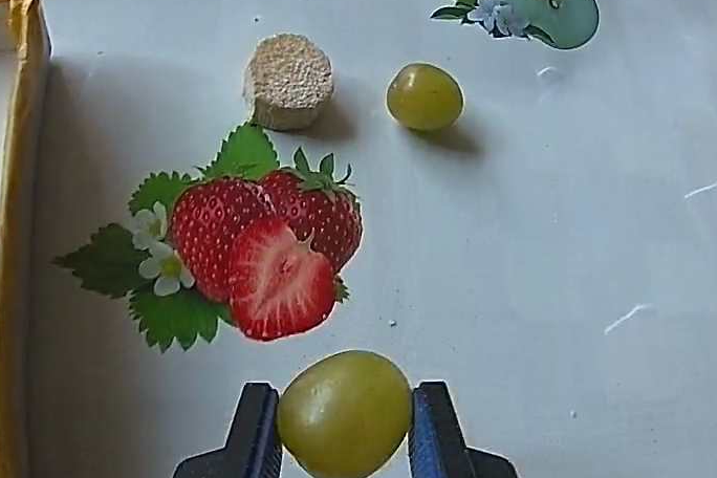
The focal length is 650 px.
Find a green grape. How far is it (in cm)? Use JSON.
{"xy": [344, 416], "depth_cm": 10.8}
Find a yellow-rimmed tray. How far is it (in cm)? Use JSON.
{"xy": [14, 220], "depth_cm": 14.8}
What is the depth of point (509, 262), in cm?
21.5
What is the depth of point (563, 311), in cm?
21.0
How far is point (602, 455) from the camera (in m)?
0.188
